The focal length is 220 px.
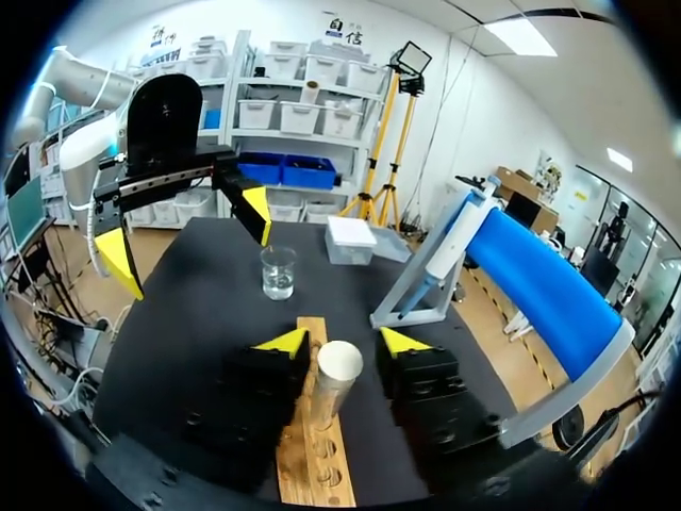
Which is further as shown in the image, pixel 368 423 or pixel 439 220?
pixel 439 220

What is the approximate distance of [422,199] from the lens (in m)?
2.616

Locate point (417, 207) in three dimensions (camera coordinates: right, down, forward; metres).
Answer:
(0.897, -0.525, 2.657)

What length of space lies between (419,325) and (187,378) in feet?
1.371

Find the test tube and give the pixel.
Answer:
(336, 376)

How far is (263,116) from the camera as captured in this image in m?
1.400

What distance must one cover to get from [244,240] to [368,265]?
330 millimetres

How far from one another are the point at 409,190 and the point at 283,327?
8.051 ft

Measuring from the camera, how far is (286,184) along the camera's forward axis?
1656 mm

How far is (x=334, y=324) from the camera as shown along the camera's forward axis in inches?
14.97

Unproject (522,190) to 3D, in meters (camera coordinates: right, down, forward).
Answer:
(2.583, -0.863, 2.425)

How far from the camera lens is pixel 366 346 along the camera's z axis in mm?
350

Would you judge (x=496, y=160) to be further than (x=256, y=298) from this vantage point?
Yes

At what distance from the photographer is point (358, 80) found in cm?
135.7

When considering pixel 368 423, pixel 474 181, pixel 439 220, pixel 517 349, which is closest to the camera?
pixel 368 423

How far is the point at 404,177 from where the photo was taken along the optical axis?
2.402 m

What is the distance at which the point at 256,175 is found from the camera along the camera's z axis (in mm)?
1551

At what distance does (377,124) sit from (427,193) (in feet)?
4.380
